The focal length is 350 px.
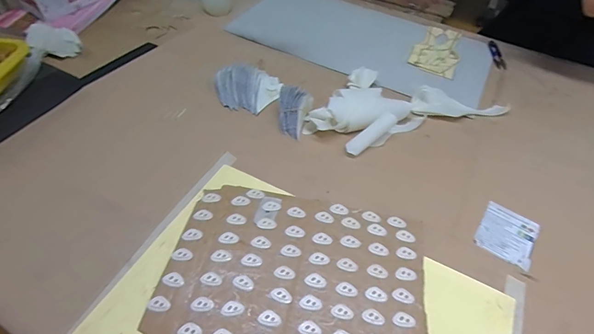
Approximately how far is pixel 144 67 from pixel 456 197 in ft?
2.00

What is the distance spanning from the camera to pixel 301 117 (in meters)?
0.59

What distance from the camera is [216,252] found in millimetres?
445

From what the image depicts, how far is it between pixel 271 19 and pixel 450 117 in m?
0.40

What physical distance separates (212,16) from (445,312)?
73.3 cm

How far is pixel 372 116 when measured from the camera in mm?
599

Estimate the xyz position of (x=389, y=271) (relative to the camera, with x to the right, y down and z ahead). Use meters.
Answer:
(0.118, 0.133, 0.443)

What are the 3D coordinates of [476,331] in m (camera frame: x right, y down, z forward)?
(0.208, 0.192, 0.406)

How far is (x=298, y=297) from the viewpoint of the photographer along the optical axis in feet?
1.37

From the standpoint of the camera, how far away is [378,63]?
2.348 ft

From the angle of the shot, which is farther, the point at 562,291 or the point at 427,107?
the point at 427,107

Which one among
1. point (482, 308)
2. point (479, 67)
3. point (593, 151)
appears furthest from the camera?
point (479, 67)

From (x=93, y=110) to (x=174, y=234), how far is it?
32.2cm

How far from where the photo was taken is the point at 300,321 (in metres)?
0.40

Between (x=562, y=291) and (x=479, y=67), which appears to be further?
(x=479, y=67)

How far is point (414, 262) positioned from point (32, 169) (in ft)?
1.90

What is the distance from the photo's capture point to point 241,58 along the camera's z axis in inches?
26.12

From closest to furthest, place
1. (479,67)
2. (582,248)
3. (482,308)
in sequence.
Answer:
(482,308) < (582,248) < (479,67)

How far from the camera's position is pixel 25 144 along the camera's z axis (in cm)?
54.3

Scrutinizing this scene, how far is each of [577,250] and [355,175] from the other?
1.040ft

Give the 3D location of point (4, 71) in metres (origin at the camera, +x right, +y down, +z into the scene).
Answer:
(-0.438, -0.144, 0.523)

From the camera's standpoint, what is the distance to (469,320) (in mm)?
414

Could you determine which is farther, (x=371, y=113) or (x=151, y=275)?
(x=371, y=113)
